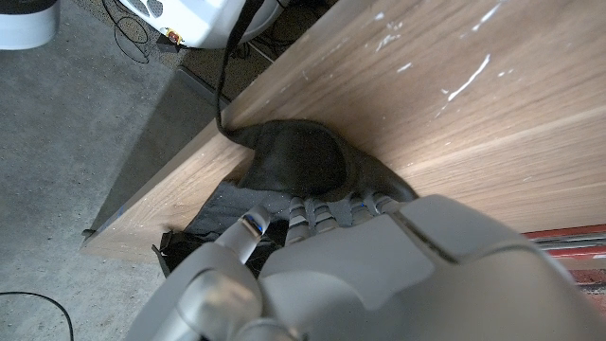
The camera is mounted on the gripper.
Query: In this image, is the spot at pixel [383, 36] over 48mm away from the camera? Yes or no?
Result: Yes
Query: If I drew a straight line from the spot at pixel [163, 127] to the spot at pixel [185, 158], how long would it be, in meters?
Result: I get 1.066m.
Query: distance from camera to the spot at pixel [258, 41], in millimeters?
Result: The spot at pixel [258, 41] sits about 1005mm away.
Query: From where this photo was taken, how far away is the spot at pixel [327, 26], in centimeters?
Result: I'd say 9.0cm.
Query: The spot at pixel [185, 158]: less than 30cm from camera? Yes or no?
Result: Yes
